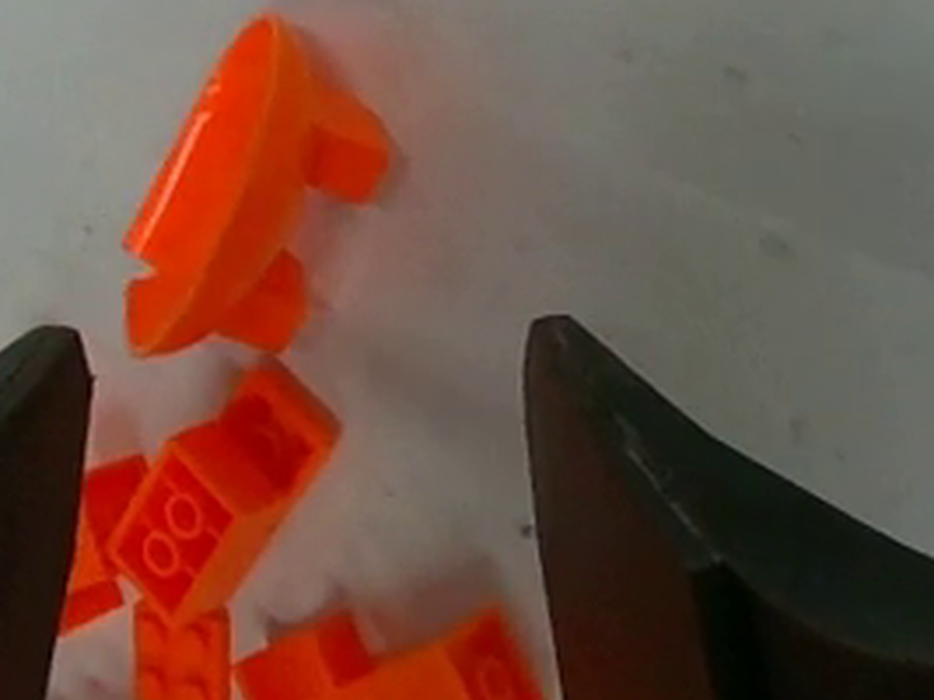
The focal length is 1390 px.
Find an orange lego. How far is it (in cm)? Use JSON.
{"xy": [271, 127], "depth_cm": 17.4}
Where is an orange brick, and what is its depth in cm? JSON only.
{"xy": [302, 666], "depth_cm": 18.8}
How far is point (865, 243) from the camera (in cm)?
15.4
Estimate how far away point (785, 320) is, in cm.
15.9
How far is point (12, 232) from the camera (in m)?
0.22
